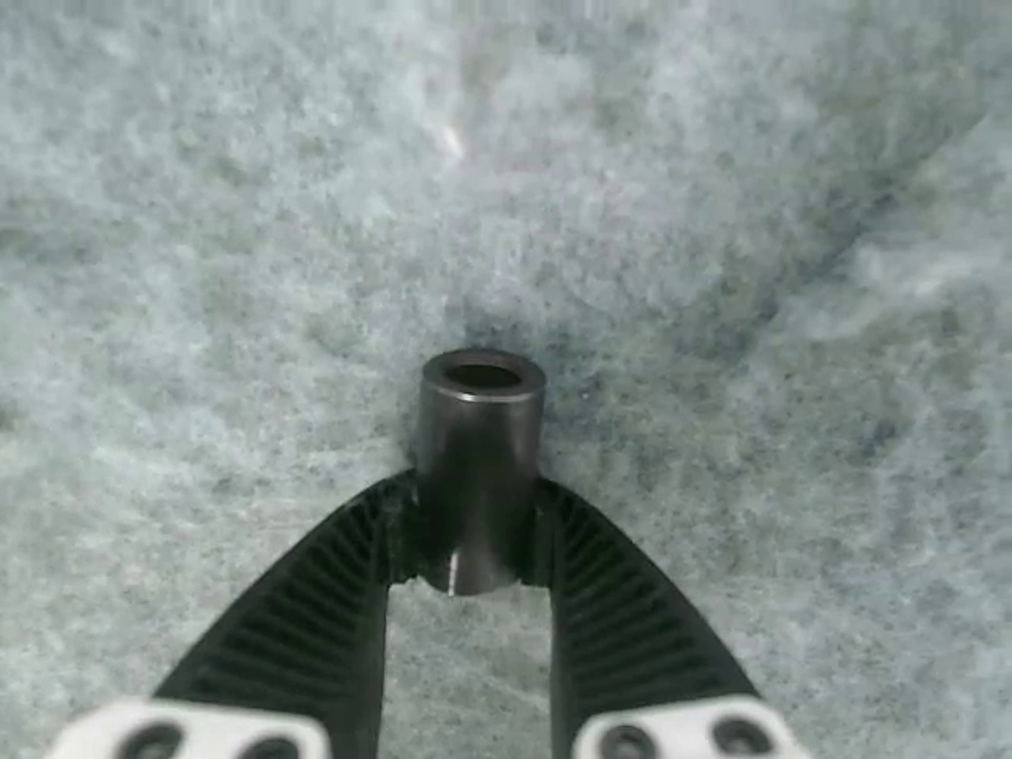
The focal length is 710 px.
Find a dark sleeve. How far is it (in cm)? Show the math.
Pixel: (478, 459)
Edge pixels: (464, 594), (486, 349)
Size in pixels = √((486 − 464)² + (594 − 349)²) = 246 px
Physical size ≈ 3.9 cm
Distance = focal length × physical size / size in pixels = 710 × 3.9 / 246 = 11.3 cm
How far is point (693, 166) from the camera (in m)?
0.11
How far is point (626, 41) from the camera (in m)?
0.11
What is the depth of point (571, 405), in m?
0.12
